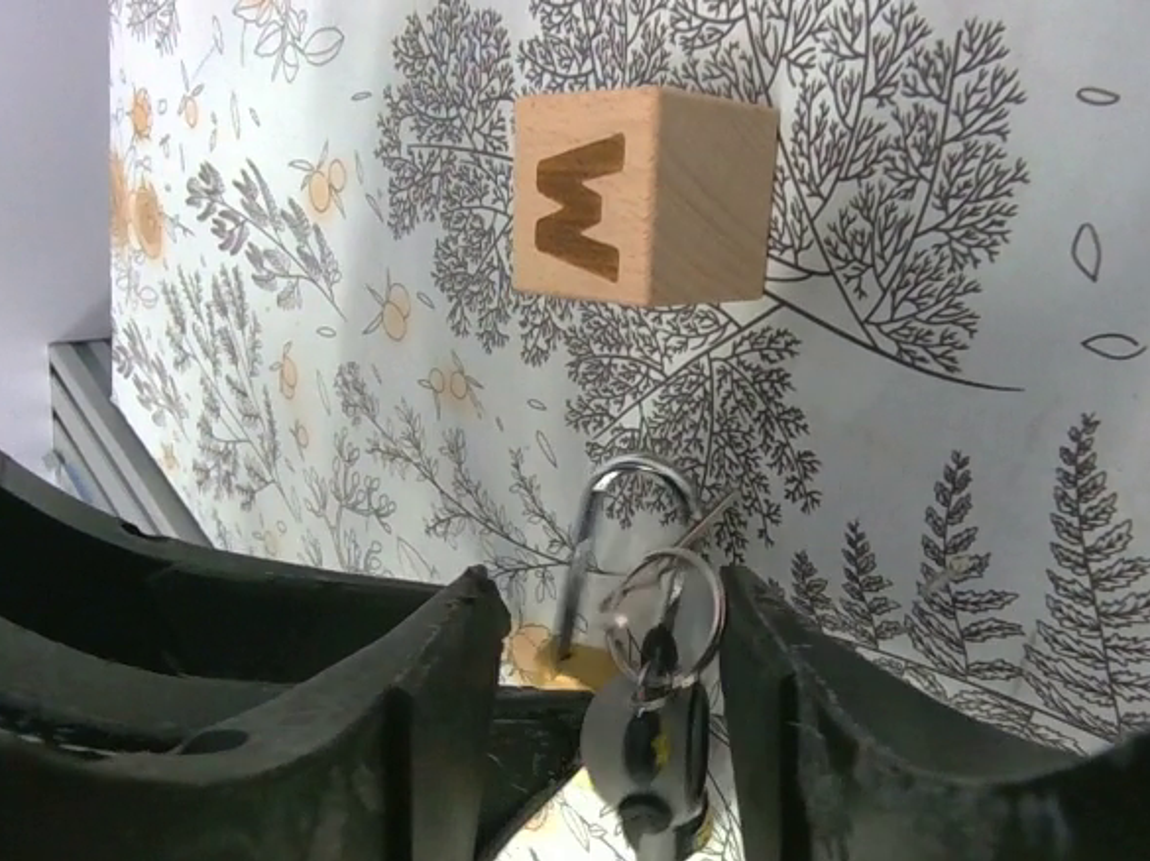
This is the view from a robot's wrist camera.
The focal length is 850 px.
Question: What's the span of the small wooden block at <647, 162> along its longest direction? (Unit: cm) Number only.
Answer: 4.0

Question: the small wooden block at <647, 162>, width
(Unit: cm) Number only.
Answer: 2.8

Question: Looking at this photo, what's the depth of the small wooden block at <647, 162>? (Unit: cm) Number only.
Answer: 11.4

